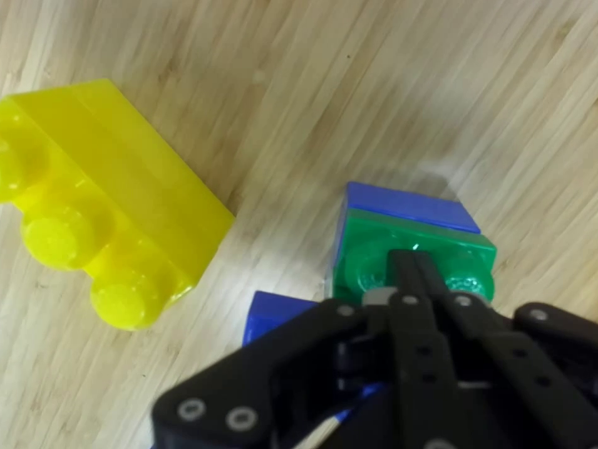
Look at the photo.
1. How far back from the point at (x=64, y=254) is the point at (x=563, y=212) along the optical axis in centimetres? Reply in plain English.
7.7 cm, approximately.
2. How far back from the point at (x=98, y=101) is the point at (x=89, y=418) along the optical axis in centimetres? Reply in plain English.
11.3 cm, approximately.
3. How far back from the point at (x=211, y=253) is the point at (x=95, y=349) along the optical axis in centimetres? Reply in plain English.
8.8 cm, approximately.
